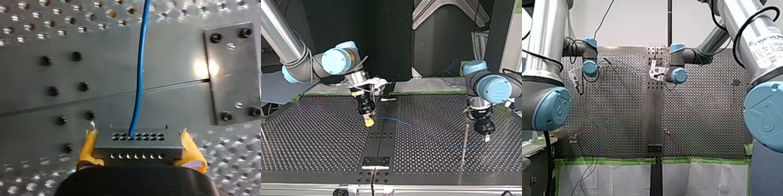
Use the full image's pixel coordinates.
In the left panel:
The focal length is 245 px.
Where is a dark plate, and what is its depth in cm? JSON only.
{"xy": [234, 73], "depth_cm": 25.2}
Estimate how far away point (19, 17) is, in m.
0.238
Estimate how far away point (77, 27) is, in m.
0.242
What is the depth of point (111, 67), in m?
0.249
